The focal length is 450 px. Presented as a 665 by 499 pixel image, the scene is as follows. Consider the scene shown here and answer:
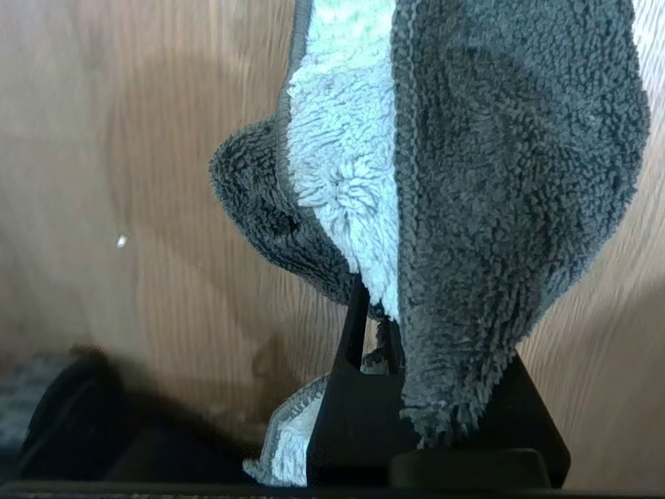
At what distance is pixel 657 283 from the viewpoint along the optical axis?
38.4cm

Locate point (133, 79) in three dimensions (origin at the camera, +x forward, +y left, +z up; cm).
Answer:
(38.6, 16.4, 14.1)

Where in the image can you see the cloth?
(485, 174)

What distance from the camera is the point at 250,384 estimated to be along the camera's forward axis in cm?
52.1

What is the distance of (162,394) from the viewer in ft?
1.788

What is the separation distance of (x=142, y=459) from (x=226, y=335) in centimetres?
14.6

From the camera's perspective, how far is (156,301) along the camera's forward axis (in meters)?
0.485

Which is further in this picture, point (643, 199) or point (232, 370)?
point (232, 370)

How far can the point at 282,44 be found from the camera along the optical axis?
357 mm

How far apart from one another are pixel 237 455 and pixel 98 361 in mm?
202

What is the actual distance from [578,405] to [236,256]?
1.296 ft

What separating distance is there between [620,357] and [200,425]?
1.577 ft

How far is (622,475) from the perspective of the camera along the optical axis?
49.2 centimetres

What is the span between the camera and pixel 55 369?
0.461 m

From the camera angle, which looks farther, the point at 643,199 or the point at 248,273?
the point at 248,273

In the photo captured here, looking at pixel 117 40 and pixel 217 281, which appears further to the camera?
pixel 217 281

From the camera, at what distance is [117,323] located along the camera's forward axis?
0.506 metres

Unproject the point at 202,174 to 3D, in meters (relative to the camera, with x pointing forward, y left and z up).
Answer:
(0.415, 0.116, 0.068)
